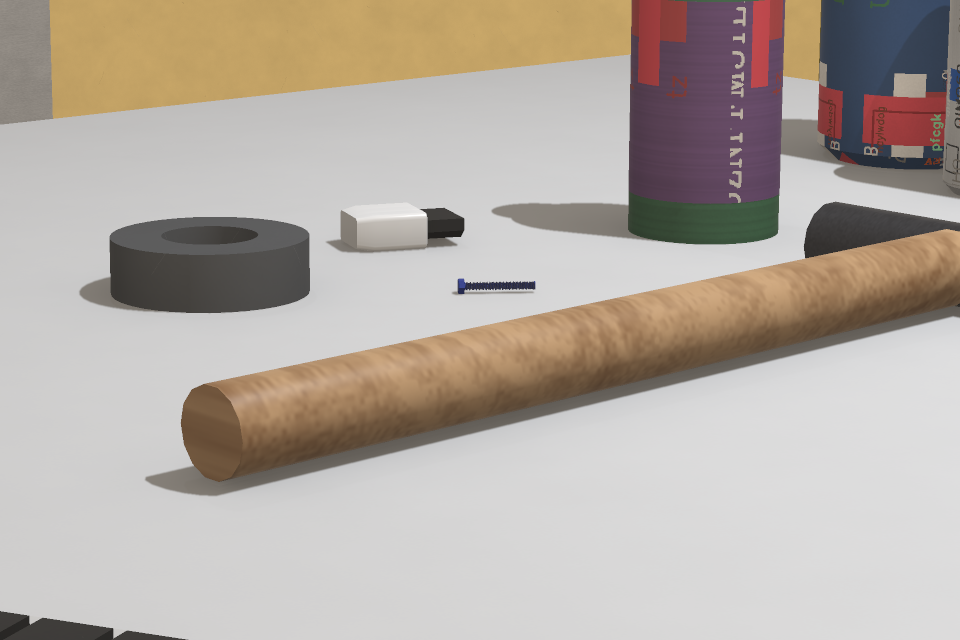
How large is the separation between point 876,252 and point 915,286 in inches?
0.66

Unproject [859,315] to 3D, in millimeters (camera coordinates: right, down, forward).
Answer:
(117, -1, 859)

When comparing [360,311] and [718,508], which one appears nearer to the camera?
[718,508]

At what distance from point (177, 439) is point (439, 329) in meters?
0.149

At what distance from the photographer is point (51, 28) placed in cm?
396.3

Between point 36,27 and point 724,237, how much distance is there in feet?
6.237

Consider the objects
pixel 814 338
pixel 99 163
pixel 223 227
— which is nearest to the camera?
pixel 814 338

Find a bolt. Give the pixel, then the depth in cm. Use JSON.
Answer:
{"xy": [493, 286], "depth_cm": 92.6}

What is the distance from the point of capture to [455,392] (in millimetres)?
742

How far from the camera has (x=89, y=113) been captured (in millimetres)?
3982

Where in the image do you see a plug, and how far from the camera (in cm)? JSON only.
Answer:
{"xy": [396, 226], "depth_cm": 99.3}

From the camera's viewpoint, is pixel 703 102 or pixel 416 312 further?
pixel 703 102

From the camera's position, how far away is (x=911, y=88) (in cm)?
115.7

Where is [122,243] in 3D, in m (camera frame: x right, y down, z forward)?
(-0.116, -0.025, 0.909)

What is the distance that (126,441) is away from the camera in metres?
0.744

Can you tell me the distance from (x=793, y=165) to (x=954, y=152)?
3.67 inches

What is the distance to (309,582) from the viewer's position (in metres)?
0.628

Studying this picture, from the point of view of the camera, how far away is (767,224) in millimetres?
1020

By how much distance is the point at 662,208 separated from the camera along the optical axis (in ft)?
3.324
